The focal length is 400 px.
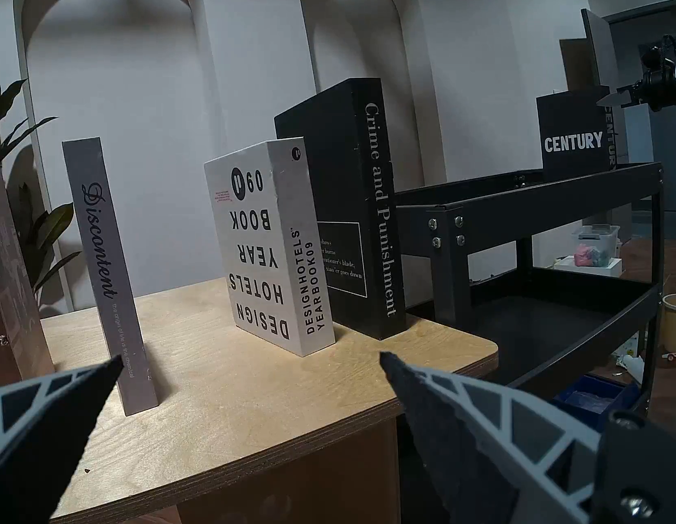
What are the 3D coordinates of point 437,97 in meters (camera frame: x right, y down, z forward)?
(0.587, -0.935, 2.311)

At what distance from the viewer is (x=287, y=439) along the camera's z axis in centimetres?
27.7

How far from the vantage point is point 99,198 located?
286 mm

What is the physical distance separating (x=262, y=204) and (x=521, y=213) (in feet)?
1.040

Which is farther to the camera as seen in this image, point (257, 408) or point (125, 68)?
point (125, 68)

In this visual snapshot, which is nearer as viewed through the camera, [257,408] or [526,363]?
[257,408]

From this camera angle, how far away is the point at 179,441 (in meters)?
0.277

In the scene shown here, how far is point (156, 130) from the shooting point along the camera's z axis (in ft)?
5.514

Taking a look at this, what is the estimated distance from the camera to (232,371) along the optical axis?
38.7 centimetres

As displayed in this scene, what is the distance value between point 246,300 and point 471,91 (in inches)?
95.92

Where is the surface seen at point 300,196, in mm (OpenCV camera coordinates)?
(-35, -65, 393)

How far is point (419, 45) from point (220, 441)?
2519mm

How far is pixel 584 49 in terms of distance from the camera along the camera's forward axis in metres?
3.472

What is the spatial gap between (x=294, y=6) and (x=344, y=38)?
0.456 metres

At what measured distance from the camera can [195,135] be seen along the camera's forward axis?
69.96 inches

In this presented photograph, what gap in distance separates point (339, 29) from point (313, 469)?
7.373 feet

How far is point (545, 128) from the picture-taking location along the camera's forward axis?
35.10 inches

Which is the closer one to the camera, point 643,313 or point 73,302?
point 643,313

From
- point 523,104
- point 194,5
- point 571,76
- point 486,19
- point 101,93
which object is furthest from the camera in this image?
point 571,76

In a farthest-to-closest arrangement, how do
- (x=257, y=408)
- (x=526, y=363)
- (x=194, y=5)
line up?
(x=194, y=5) → (x=526, y=363) → (x=257, y=408)

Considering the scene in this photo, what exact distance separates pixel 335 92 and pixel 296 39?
1683 mm

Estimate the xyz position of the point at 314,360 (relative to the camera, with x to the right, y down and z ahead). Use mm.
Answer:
(-20, 99, 396)

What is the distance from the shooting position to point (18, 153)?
123.5cm
